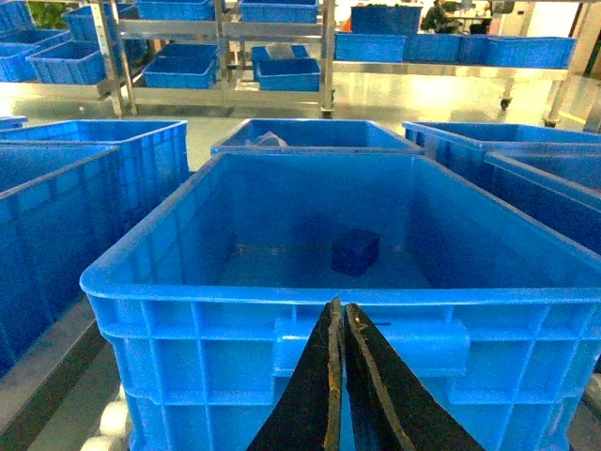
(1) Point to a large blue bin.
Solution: (x=282, y=310)
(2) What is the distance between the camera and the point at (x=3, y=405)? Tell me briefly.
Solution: Looks like 31.0 centimetres.
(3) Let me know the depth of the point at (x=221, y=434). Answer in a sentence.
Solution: I'd estimate 24.5 centimetres.
